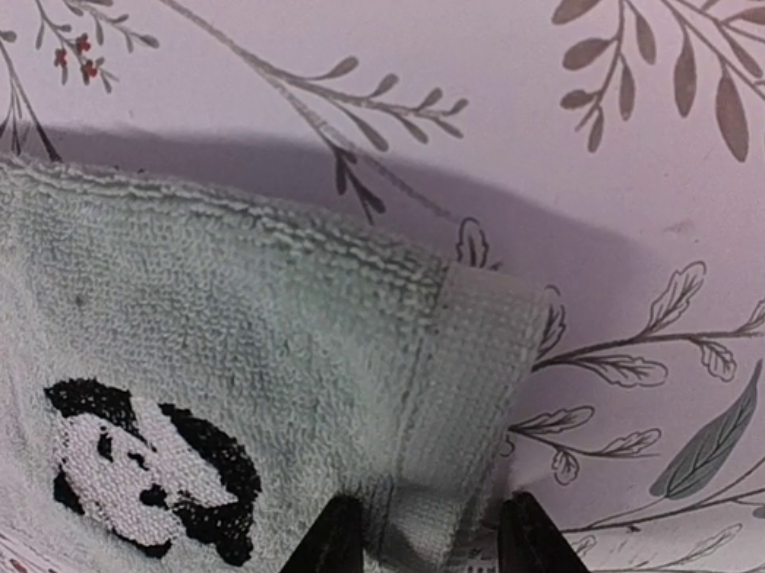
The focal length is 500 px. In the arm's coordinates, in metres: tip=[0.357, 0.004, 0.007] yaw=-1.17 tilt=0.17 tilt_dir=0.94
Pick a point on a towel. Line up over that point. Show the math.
Towel: pixel (192, 363)
Going straight down, the gripper lands at: (430, 516)
Gap right in the image ~ -0.041 m
Gap up in the image ~ 0.038 m
Image right, in the arm's axes = (cos(yaw), sin(yaw)) = (cos(-1.17), sin(-1.17)) = (0.390, -0.921)
Image up, in the arm's axes = (-sin(yaw), cos(yaw)) = (0.921, 0.390)
Move = gap right * image right + gap up * image up = -0.041 * (0.390, -0.921) + 0.038 * (0.921, 0.390) = (0.019, 0.053) m
New position = tip + move = (0.357, 0.004) + (0.019, 0.053) = (0.376, 0.057) m
Length of the move = sqrt(0.019**2 + 0.053**2) = 0.056 m
Lined up before moving (within 0.02 m)? 0.056 >= 0.02, so no
